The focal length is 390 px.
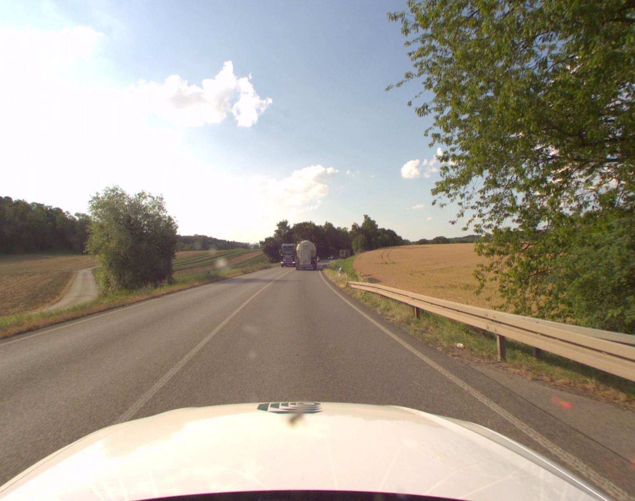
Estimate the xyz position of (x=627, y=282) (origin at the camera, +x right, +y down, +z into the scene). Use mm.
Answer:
(5574, 574, 7574)

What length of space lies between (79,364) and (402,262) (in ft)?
254

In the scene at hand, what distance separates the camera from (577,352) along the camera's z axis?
4.33 metres

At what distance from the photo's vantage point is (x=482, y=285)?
45.6 ft

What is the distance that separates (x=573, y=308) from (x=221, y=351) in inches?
256

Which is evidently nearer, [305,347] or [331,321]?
[305,347]

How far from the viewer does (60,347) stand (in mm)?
6509

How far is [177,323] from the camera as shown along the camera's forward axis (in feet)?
30.1

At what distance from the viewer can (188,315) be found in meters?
10.5

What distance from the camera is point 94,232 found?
95.7 feet

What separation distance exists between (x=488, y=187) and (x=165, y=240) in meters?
24.6

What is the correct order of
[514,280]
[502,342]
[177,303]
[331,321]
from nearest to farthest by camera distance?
[502,342] < [331,321] < [514,280] < [177,303]

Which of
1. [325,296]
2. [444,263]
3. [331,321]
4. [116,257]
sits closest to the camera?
[331,321]

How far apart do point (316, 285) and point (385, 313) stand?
36.3ft

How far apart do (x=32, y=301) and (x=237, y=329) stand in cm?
3275

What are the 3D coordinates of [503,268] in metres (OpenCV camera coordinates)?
(6.01, 0.58, 13.30)

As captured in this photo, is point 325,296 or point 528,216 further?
point 325,296

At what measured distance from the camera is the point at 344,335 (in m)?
7.75

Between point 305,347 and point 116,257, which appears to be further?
point 116,257

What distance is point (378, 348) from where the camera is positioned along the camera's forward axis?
22.1 feet

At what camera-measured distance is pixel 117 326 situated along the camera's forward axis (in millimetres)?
8464

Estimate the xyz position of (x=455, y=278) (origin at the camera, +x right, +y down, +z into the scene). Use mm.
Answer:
(16600, 3389, 49105)

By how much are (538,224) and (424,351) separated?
23.8 ft
